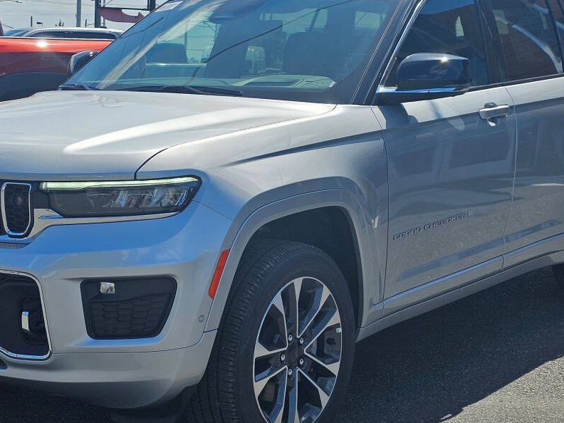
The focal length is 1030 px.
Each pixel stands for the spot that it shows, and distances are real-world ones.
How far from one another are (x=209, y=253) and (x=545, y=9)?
304 centimetres

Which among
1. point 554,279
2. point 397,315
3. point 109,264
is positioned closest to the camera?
point 109,264

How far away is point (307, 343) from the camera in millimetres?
3709

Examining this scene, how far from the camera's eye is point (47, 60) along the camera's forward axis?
941cm

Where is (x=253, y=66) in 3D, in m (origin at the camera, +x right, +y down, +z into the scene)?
(-0.12, -0.61, 4.37)

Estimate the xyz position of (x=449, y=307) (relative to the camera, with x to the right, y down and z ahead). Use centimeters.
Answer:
(97, 56, 604)

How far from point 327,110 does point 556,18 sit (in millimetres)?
2194

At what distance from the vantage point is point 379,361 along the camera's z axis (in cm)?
494

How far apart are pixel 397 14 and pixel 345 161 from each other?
898 mm

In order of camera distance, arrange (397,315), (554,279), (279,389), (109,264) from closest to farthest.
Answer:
(109,264) < (279,389) < (397,315) < (554,279)

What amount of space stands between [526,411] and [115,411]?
1.78 metres

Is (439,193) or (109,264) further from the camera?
(439,193)

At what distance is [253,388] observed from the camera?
3456 mm

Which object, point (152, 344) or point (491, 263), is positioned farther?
point (491, 263)

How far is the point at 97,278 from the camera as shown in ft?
10.1

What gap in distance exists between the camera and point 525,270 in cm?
517

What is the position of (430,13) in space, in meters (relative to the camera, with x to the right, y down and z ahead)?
(0.65, -0.87, 4.55)

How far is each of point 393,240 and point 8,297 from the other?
1.57 m

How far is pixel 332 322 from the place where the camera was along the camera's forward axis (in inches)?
149

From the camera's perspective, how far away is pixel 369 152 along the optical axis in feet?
12.9

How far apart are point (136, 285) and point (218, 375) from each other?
47cm

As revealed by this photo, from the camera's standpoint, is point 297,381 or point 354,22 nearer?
point 297,381

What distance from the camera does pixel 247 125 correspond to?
142 inches
